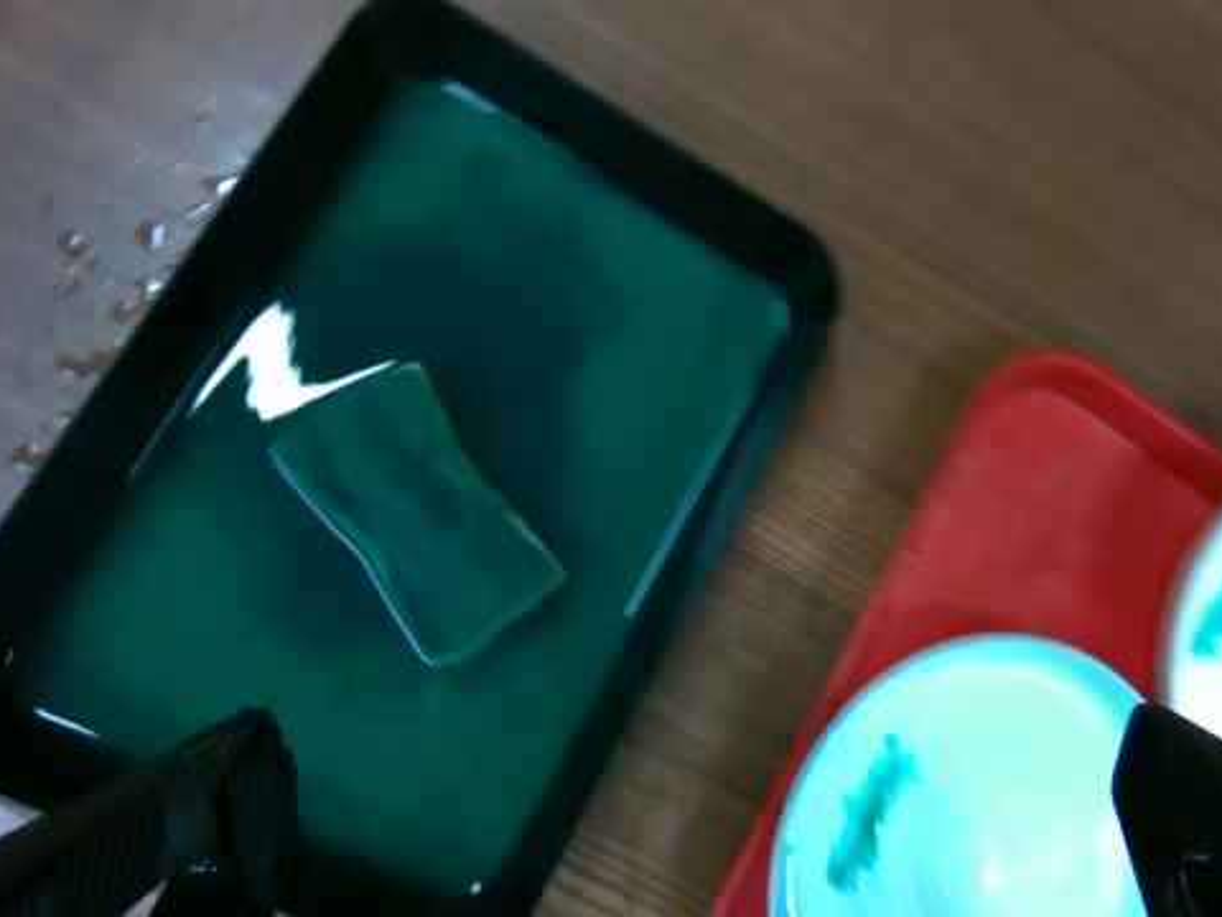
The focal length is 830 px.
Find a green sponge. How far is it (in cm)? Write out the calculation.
Pixel: (367, 454)
Endpoints: (331, 392), (501, 631)
Span in pixels = √((501 − 331)² + (631 − 392)²) = 293 px
Real span ≈ 10.0 cm
Distance = focal length × real span / span in pixels = 830 × 10.0 / 293 = 28.3 cm
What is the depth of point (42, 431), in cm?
26.4
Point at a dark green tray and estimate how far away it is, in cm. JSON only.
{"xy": [413, 49], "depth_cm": 28.2}
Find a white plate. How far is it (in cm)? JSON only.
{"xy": [950, 818], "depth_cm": 32.3}
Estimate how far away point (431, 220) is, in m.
0.296
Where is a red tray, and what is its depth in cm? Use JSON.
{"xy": [1080, 485], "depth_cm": 35.2}
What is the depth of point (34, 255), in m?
0.267
